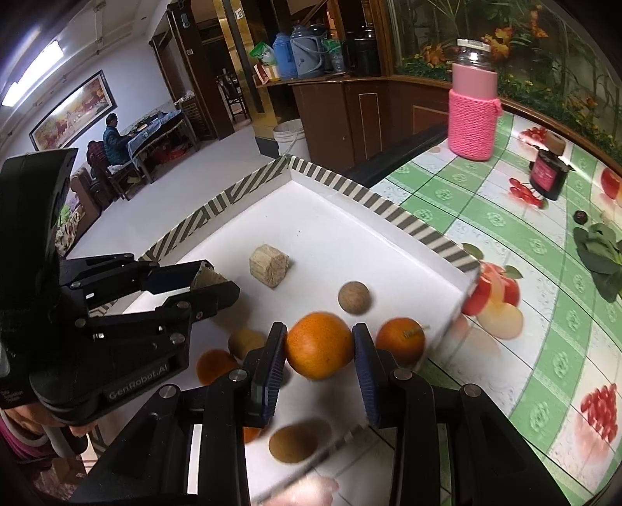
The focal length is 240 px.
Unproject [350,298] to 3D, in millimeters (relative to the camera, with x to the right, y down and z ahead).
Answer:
(22, 20, 156)

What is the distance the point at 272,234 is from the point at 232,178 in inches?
80.57

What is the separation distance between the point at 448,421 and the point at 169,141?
428.1 cm

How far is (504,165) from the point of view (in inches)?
10.29

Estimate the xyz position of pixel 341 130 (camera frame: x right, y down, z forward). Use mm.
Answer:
(136, -797, 1230)

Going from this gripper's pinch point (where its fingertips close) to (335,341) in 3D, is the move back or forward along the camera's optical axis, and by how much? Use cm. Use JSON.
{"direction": "back", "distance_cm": 2.6}

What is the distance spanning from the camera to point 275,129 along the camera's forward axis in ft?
5.38

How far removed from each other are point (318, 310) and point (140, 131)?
3875 millimetres

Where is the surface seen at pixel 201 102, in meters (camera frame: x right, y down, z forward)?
(-1.638, -2.333, 2.492)

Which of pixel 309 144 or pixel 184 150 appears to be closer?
pixel 309 144

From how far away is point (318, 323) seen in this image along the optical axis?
10.7 cm

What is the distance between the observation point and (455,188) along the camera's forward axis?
0.795 feet

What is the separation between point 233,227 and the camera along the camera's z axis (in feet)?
0.77

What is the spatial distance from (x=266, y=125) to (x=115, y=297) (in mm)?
2127

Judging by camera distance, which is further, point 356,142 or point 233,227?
point 356,142

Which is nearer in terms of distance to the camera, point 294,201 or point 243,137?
point 294,201

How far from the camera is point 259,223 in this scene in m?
0.23

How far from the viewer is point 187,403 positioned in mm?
65

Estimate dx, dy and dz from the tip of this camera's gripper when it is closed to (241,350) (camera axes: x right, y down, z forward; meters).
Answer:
(-0.051, 0.017, 0.016)

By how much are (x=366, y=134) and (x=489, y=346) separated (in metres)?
1.36

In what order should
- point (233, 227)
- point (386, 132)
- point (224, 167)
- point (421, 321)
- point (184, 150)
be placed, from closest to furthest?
point (421, 321), point (233, 227), point (386, 132), point (224, 167), point (184, 150)

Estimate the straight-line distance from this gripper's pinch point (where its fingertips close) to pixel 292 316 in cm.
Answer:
4.7

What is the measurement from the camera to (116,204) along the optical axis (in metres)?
2.64

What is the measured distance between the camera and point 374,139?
1.23m

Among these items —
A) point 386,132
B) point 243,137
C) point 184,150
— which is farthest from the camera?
point 184,150

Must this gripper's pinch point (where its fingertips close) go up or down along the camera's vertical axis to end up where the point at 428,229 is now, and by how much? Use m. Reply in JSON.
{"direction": "up", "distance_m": 0.064}

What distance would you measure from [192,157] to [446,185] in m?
3.49
